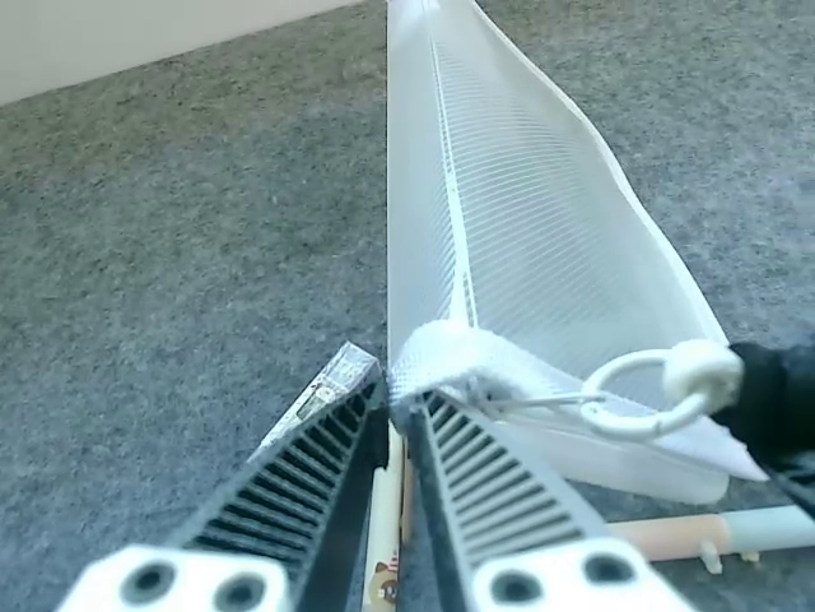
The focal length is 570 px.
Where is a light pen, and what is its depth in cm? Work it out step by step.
Pixel: (713, 528)
Opposite edges: (710, 514), (716, 572)
Span in pixels = √((716 - 710)² + (572 - 514)²) = 58 px
Physical span ≈ 1.8 cm
Depth = focal length · physical span / span in pixels = 570 · 1.8 / 58 = 17.7 cm
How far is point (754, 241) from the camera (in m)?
0.268
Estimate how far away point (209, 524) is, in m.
0.086
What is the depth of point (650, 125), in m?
0.327
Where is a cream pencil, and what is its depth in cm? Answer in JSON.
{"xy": [383, 537], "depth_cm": 20.4}
